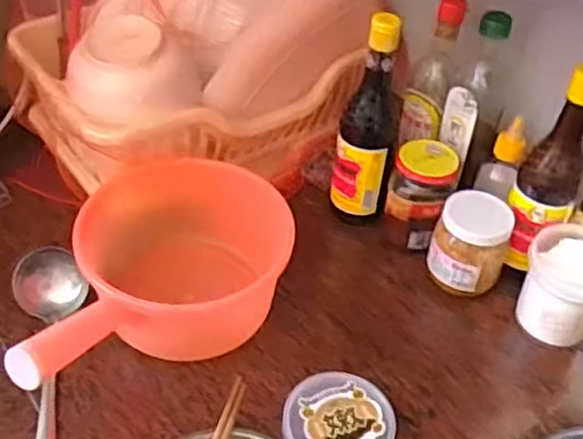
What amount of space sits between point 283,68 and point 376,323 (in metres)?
0.30

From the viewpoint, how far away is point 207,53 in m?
0.82

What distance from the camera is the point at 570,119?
2.329ft

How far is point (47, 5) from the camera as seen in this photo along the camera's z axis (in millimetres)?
875

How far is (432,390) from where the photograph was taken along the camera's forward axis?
70.5 centimetres

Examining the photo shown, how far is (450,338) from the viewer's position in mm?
756

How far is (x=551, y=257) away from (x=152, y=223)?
0.42m

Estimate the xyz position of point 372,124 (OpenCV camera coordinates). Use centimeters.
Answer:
(9.1, -10.7, 79.5)

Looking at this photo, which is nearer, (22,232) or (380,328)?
(380,328)

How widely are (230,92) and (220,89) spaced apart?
0.036 feet

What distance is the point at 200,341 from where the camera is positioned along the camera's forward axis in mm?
685

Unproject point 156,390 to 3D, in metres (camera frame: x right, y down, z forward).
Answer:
(-0.130, 0.164, 0.683)

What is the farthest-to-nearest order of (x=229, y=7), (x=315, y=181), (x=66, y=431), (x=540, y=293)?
(x=315, y=181), (x=229, y=7), (x=540, y=293), (x=66, y=431)

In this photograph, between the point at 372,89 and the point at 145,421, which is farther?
the point at 372,89

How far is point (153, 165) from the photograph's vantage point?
2.451 feet

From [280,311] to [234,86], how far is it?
0.25 metres

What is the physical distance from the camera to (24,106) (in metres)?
0.89

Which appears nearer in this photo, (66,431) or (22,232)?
(66,431)

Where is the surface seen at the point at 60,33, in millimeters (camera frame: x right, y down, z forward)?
(-284, -229, 869)

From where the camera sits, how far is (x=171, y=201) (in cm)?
74.1

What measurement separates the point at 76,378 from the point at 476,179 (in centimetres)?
49.8

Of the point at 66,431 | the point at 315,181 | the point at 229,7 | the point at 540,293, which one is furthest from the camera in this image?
the point at 315,181

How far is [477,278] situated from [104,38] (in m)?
0.47
